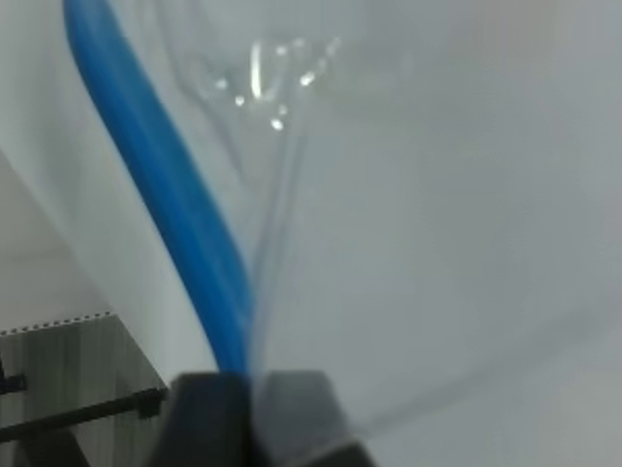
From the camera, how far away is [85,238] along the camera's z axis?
599 millimetres

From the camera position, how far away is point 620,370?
0.302 meters

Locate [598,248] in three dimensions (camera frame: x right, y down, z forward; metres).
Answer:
(0.067, 0.003, 0.303)

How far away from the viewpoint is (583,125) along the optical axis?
0.302 metres

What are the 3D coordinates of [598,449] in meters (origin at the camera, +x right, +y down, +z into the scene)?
(0.067, 0.051, 0.311)

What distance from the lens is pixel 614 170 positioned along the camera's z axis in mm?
297

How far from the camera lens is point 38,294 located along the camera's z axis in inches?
55.96

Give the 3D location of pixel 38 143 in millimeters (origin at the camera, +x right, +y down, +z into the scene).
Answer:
(-139, -46, 635)

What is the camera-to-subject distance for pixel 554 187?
12.27 inches

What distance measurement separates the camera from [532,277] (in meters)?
0.319

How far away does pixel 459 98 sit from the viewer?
333 millimetres

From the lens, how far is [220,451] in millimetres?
99
